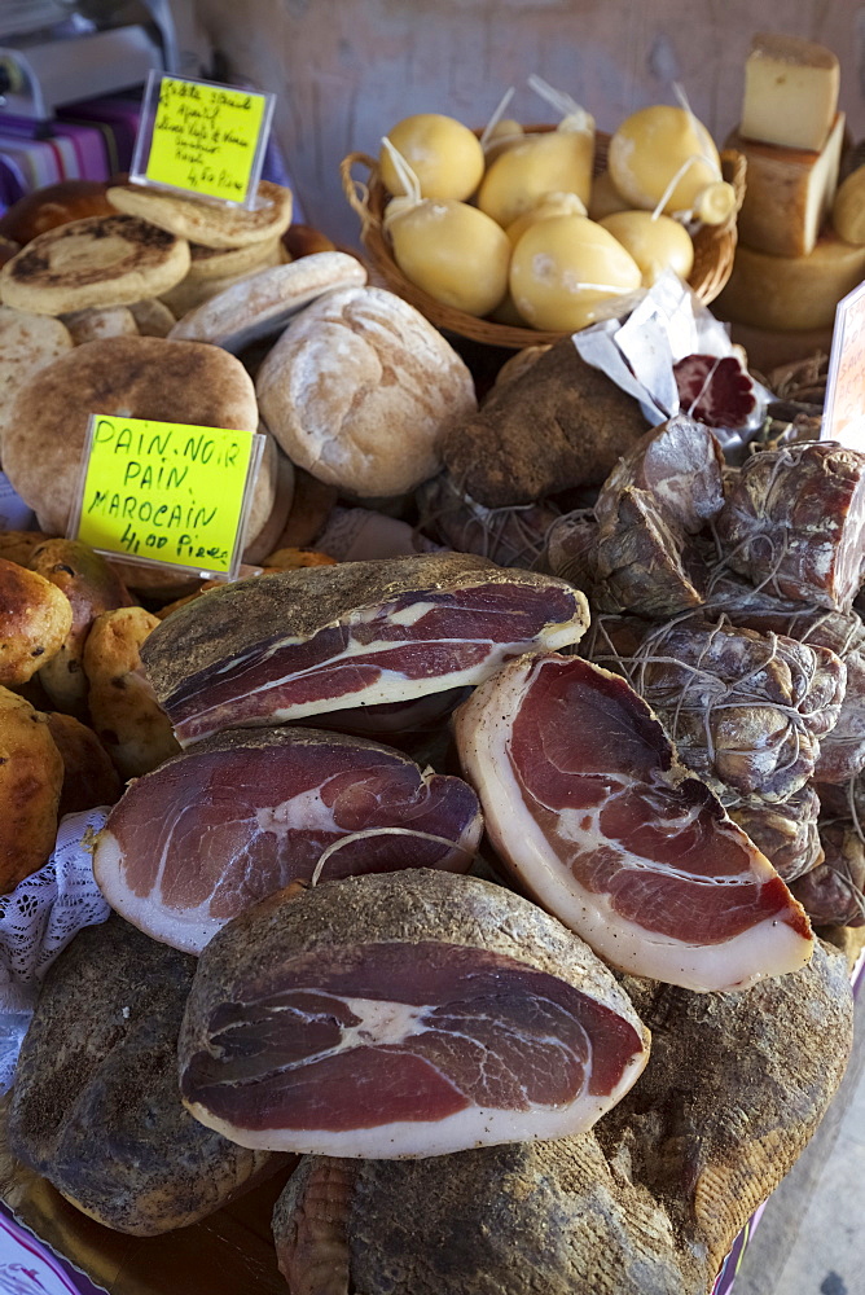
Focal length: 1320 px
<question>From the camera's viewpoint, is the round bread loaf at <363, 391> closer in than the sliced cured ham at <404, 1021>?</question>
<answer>No</answer>
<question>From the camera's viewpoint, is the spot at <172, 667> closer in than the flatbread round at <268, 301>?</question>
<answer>Yes</answer>
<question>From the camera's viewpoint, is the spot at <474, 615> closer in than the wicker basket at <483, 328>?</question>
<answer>Yes</answer>
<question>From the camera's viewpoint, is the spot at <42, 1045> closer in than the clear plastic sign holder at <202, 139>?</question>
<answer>Yes</answer>
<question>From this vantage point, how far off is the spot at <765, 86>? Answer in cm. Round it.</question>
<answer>Approximately 148cm</answer>
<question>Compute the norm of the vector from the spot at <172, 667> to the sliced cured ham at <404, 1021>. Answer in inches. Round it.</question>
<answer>Approximately 11in</answer>
